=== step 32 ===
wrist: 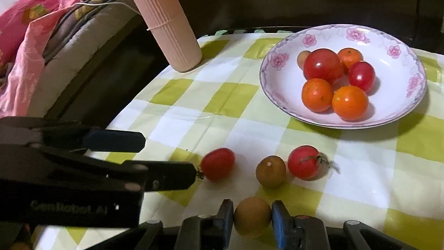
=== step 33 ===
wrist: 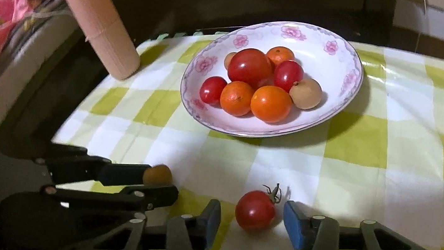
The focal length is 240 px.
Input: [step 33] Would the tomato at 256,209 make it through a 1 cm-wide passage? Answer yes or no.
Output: no
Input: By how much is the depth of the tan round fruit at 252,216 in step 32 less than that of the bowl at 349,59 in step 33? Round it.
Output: 7 cm
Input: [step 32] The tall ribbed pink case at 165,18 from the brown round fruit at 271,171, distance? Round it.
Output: 26 cm
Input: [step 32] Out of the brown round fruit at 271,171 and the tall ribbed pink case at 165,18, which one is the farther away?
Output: the tall ribbed pink case
